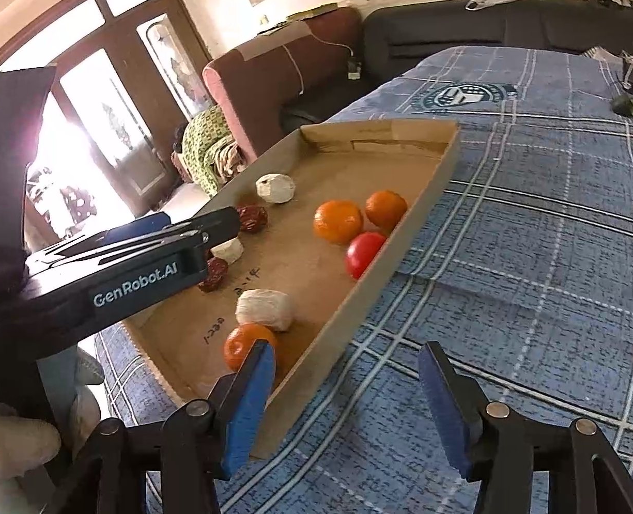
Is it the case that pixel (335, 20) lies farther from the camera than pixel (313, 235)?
Yes
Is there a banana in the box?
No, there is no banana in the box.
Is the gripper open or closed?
It is open.
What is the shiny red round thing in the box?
It looks like a tomato.
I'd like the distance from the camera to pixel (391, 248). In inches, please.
7.1
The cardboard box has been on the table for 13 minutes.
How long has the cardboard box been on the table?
It has been there for 13 minutes.
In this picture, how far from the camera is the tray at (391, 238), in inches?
6.9
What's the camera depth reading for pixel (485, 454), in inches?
2.2
